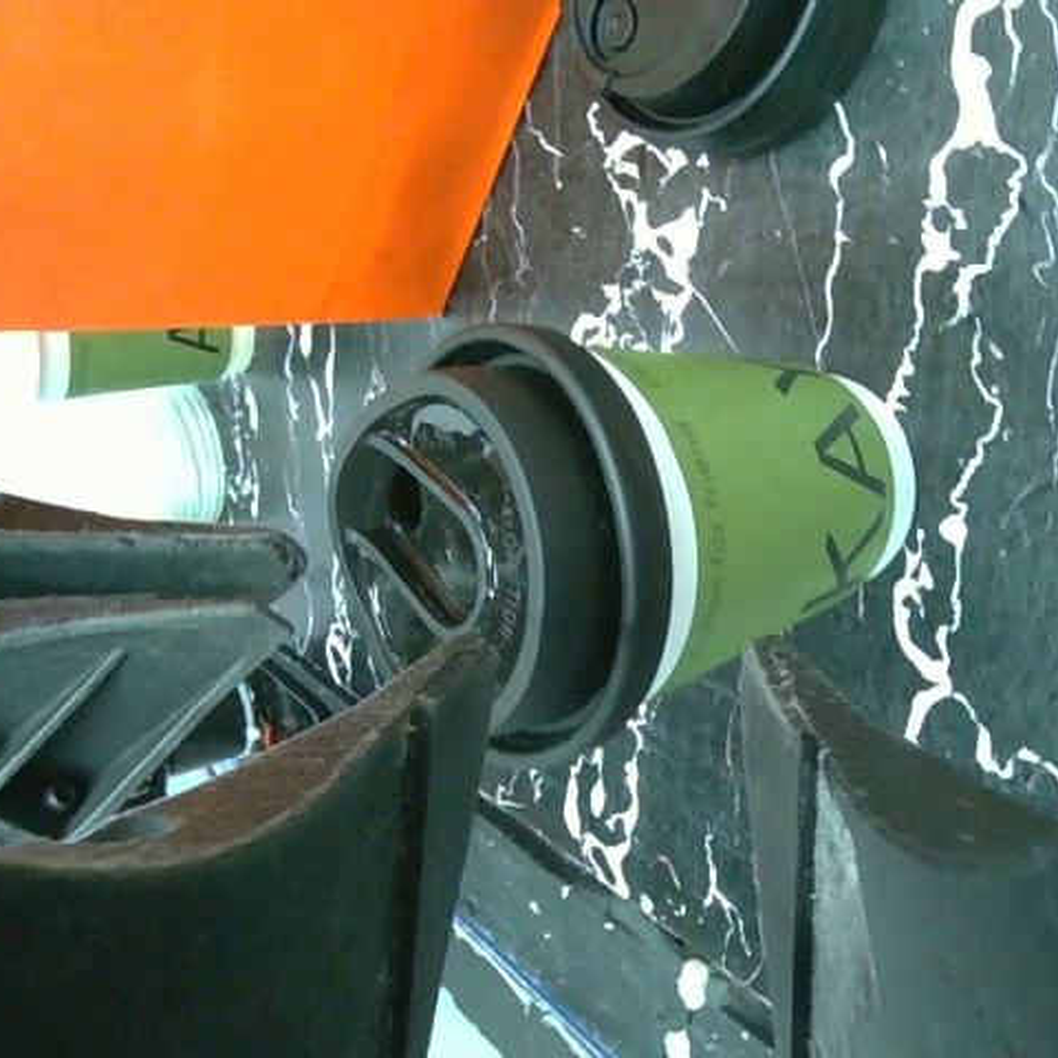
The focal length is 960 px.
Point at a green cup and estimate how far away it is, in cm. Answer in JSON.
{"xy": [95, 362], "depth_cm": 47.2}
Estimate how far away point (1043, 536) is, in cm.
22.5
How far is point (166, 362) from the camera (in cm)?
50.3
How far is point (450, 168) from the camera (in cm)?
33.7
